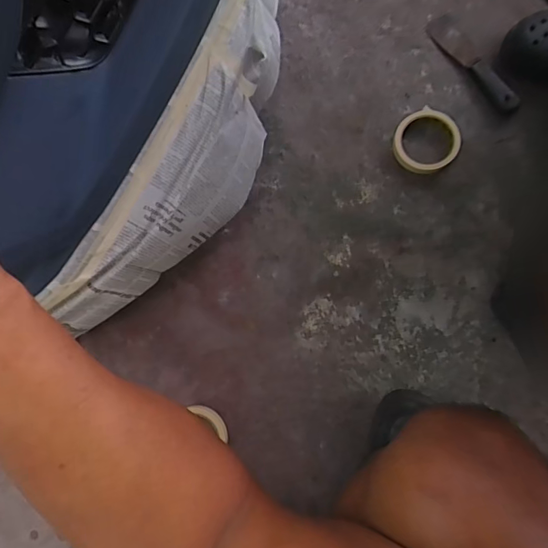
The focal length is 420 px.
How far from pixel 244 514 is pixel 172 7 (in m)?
0.49

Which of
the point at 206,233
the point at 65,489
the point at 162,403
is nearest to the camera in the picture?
the point at 65,489

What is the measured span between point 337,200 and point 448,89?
0.25 m

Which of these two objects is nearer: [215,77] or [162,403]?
[162,403]

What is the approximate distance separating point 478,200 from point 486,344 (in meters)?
0.22

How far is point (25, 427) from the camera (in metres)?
0.21

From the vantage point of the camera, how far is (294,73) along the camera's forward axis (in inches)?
27.03

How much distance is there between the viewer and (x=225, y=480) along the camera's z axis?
0.877 feet

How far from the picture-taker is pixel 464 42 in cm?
67.4

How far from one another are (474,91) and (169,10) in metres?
0.48

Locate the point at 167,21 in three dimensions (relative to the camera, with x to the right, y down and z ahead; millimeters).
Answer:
(-115, -274, 453)

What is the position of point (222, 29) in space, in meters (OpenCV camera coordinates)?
(-0.061, -0.290, 0.496)

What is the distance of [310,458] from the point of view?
0.62 meters

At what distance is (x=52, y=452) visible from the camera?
0.22m

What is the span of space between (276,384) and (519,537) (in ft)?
1.45

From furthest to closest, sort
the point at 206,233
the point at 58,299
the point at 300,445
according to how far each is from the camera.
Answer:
the point at 300,445
the point at 206,233
the point at 58,299

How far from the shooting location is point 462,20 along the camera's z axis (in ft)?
2.23

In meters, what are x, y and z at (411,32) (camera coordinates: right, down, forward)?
(0.225, -0.395, 0.684)

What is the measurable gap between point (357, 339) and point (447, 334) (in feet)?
0.44

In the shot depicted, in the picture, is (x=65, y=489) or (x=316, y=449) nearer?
(x=65, y=489)

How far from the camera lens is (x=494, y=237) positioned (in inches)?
24.81

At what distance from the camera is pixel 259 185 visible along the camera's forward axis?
0.67 m

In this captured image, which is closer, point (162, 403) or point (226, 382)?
point (162, 403)
